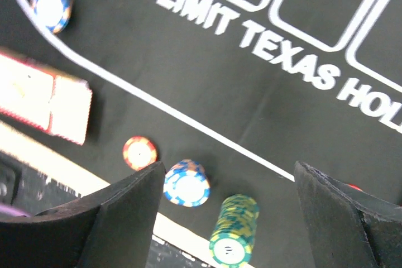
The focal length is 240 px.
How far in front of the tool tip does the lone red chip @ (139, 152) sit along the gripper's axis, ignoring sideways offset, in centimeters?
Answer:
Looking down the gripper's axis, the fingertips are behind the lone red chip @ (139, 152) by 9.3 cm.
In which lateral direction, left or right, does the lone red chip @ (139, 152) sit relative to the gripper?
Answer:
For alignment with the lone red chip @ (139, 152), the direction of travel is left.
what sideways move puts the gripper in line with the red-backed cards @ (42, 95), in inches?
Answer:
The arm's lateral step to align the jaws with the red-backed cards @ (42, 95) is 8.1 in left.
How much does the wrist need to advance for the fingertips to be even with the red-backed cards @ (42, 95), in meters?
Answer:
Along the tool axis, the red-backed cards @ (42, 95) sits beyond the tool tip by 0.133 m.
